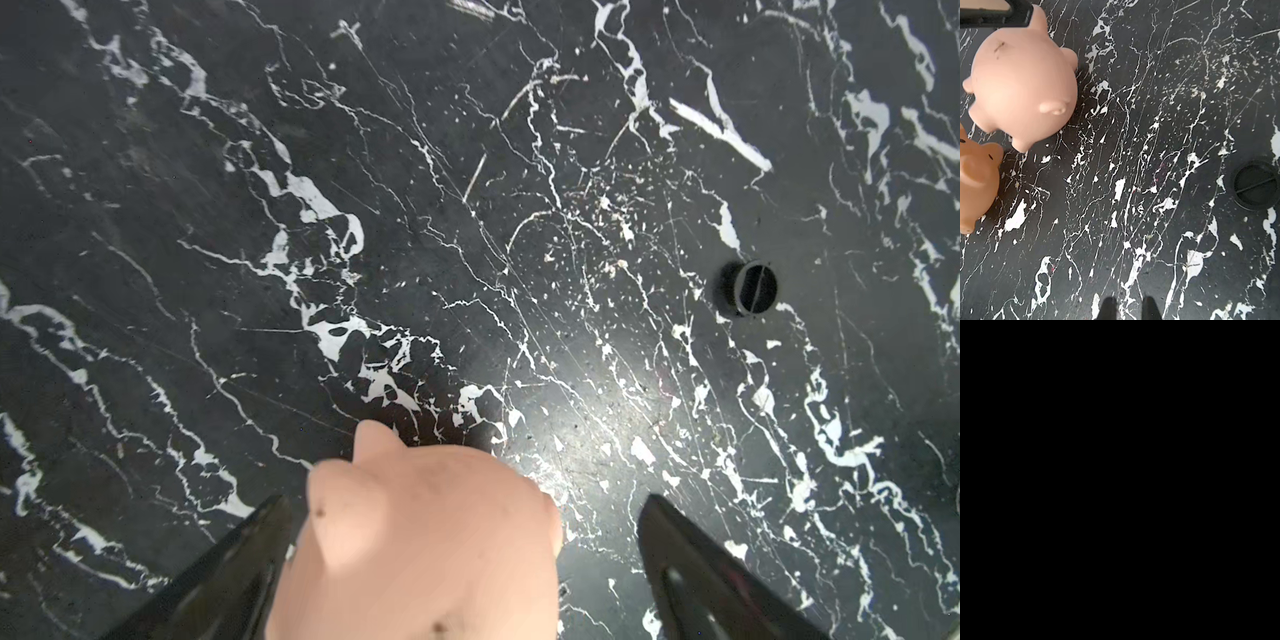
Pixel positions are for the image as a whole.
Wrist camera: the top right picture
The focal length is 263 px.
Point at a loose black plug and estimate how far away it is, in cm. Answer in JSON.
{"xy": [1257, 185], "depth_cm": 19.4}
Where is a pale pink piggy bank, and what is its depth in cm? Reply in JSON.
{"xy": [1025, 85], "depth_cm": 24.8}
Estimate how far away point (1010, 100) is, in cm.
25.1
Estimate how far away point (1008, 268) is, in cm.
29.9
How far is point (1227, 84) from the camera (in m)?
0.232
